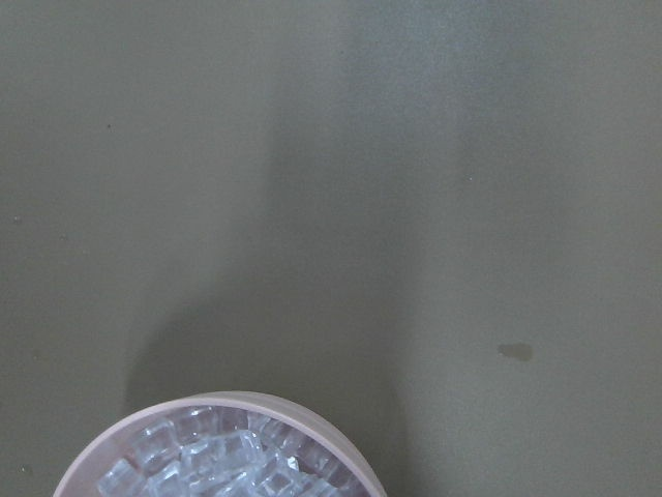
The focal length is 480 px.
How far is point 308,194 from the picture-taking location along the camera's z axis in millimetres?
329

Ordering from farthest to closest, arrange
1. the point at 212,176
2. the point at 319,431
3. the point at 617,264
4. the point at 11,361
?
1. the point at 11,361
2. the point at 212,176
3. the point at 617,264
4. the point at 319,431

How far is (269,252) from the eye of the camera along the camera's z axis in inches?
13.13

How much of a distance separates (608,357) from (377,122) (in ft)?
0.70

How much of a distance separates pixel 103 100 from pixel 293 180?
0.505 ft

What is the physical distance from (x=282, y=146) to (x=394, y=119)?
0.08 metres

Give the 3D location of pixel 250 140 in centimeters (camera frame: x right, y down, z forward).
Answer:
(-5.7, -7.5, 33.4)

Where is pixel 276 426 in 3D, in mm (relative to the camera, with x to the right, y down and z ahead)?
(-32, 103, 274)

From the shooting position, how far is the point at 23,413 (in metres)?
0.36

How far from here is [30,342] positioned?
14.18 inches

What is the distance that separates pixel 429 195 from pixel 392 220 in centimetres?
2.9

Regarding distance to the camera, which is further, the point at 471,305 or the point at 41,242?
the point at 41,242

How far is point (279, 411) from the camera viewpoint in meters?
0.24

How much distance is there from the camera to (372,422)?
324mm

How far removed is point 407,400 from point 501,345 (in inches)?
2.83

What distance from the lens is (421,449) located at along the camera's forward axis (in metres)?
0.32

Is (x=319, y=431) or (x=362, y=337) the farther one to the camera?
(x=362, y=337)

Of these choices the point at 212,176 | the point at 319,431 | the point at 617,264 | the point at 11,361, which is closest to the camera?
the point at 319,431

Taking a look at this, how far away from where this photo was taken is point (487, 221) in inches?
12.32

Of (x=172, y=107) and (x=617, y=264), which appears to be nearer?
(x=617, y=264)

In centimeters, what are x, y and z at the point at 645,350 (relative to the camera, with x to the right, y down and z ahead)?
(19.8, 6.5, 30.0)

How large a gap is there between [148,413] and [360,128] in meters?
0.21

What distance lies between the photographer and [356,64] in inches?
12.75
